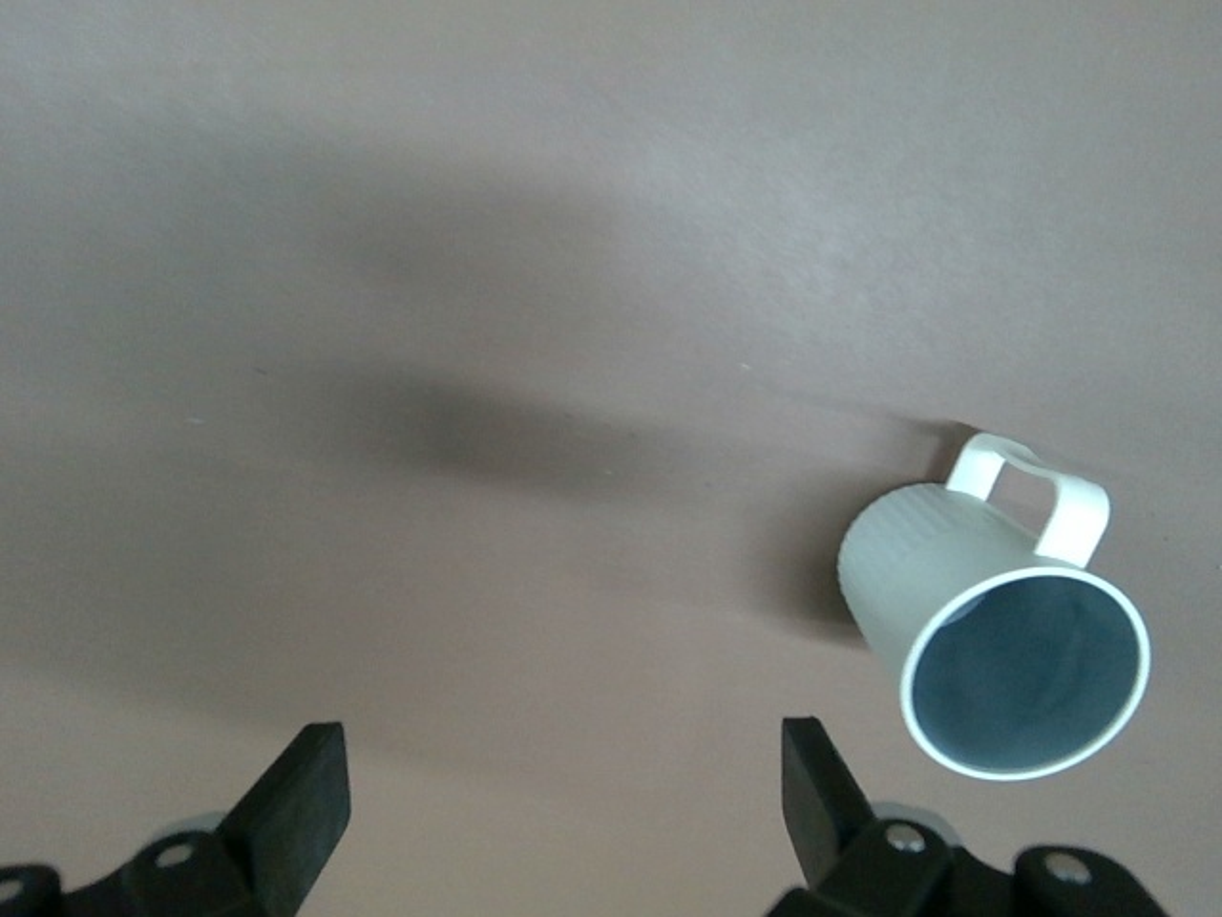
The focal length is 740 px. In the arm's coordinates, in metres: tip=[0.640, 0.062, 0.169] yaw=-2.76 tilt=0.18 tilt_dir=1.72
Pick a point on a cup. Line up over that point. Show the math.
Cup: at (995, 640)
Where the gripper would land: (602, 484)
Gap right in the image ≈ 0.166 m
Gap up in the image ≈ -0.060 m
Image right, in the arm's axes = (cos(yaw), sin(yaw)) = (cos(-2.76), sin(-2.76)) = (-0.928, -0.372)
Image up, in the arm's axes = (-sin(yaw), cos(yaw)) = (0.372, -0.928)
Move = gap right × image right + gap up × image up = 0.166 × (-0.928, -0.372) + (-0.060) × (0.372, -0.928) = (-0.176, -0.006) m
Target = tip + move = (0.640, 0.062) + (-0.176, -0.006) = (0.464, 0.056) m
Length of the move = √((-0.176)² + (-0.006)²) = 0.176 m
Already lined up (within 0.02 m)? 0.176 ≥ 0.02, so no
